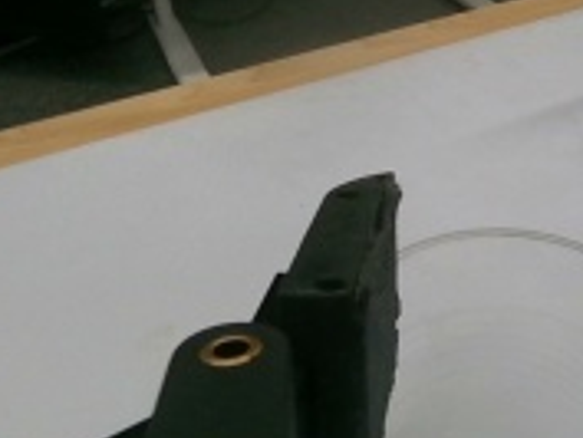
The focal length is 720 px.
Input: depth of the point at (344, 146)
I need it in m. No need to be exact. Answer in a sentence.
Output: The distance between the camera and the point at (344, 146) comes out to 0.33 metres.
Input: depth of the point at (466, 172)
I need it in m. No need to be exact. Answer in a sentence.
Output: The distance between the camera and the point at (466, 172) comes out to 0.31 metres.
Input: depth of the point at (340, 51)
I need it in m. No need to be exact. Answer in a sentence.
Output: The distance between the camera and the point at (340, 51) comes out to 0.43 metres.
Input: depth of the point at (235, 265)
I need it in m. No need to be exact. Answer in a sentence.
Output: The distance between the camera and the point at (235, 265) comes out to 0.28 metres.
